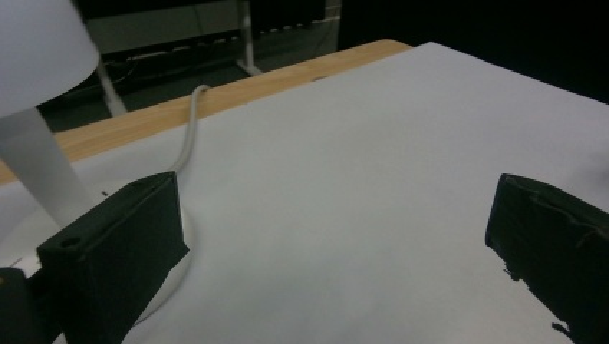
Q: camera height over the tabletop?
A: The camera is at 20.5 centimeters.
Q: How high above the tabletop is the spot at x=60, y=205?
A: It's 7.2 centimeters up.
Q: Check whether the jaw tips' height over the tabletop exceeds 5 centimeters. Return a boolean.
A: true
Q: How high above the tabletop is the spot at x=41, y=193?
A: It's 8.4 centimeters up.
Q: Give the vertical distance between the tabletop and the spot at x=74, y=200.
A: Its height is 7.0 centimeters.
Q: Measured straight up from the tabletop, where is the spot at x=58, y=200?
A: Its height is 7.6 centimeters.
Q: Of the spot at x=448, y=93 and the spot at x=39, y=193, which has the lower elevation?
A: The spot at x=448, y=93 is lower.
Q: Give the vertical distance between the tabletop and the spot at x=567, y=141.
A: It's 0.0 centimeters up.
